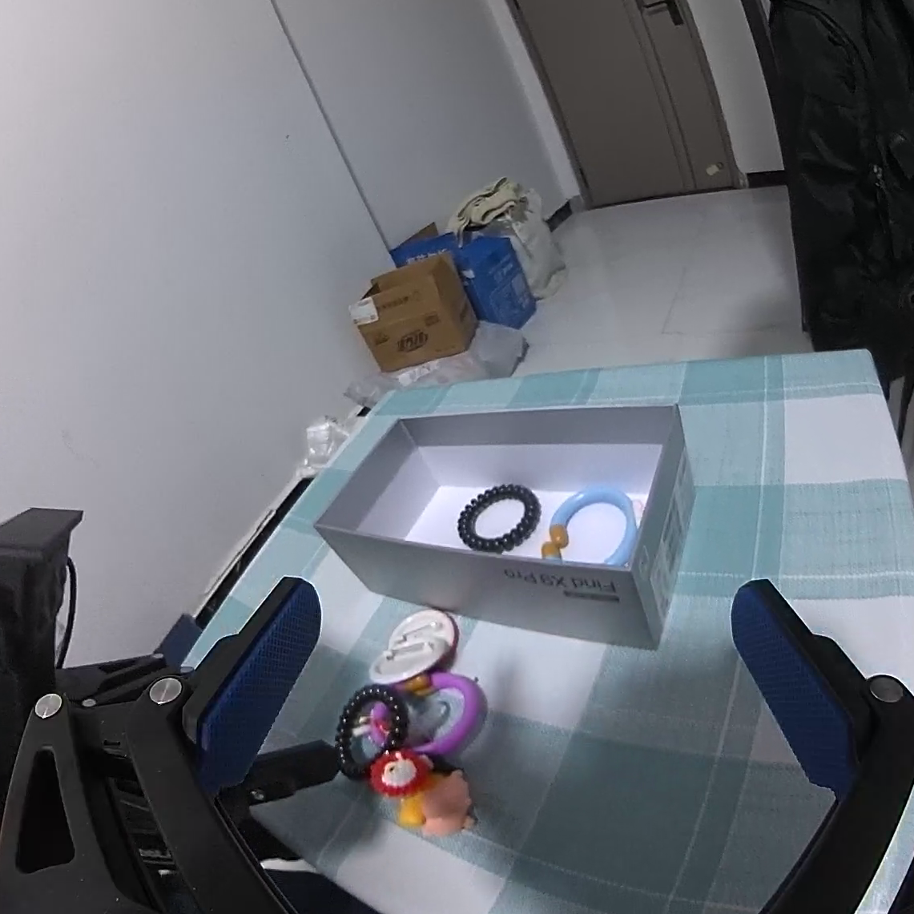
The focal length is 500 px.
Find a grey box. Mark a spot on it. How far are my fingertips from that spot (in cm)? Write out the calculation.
Where the fingertips would meet: at (532, 574), depth ≈ 12.9 cm
Grey box: at (423, 495), depth ≈ 32.7 cm
Ahead = object depth - fingertip depth = 32.7 - 12.9 = 19.8 cm
Right of the fingertips ≈ -7.2 cm
Down from the fingertips ≈ 0.2 cm
Total distance = sqrt(ahead^2 + right^2 + down^2) = sqrt(19.8^2 + (-7.2)^2 + 0.2^2) = 21.1 cm
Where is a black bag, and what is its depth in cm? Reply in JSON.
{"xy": [872, 223], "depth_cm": 32.0}
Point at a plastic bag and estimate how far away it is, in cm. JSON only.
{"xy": [494, 354], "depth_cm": 124.4}
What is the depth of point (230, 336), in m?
0.95
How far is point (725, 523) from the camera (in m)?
0.23
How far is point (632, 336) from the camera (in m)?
1.26
